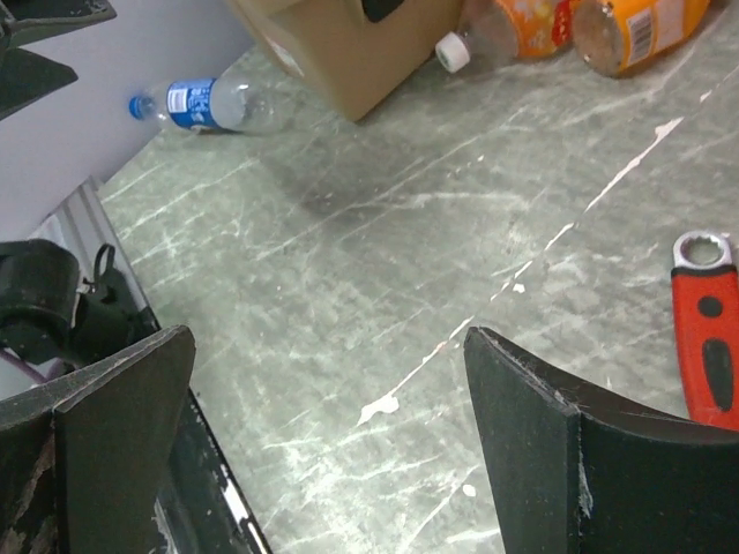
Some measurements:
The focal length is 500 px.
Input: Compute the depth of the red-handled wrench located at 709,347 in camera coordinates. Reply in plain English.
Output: The red-handled wrench located at 709,347 lies at roughly 0.289 metres from the camera.
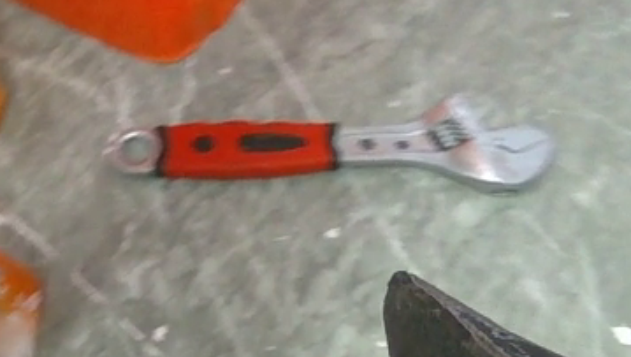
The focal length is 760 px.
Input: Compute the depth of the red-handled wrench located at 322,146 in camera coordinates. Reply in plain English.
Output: The red-handled wrench located at 322,146 lies at roughly 0.448 metres from the camera.
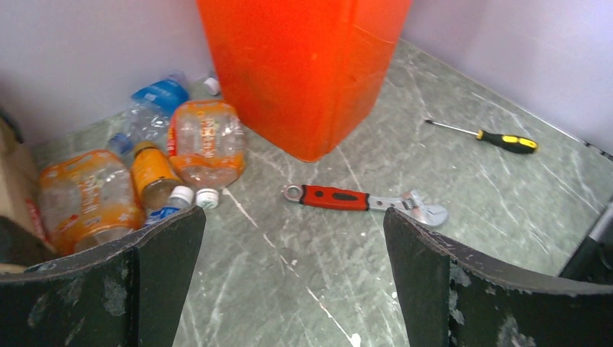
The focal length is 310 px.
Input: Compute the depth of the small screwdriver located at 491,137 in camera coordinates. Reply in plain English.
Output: The small screwdriver located at 491,137 lies at roughly 0.582 metres from the camera.
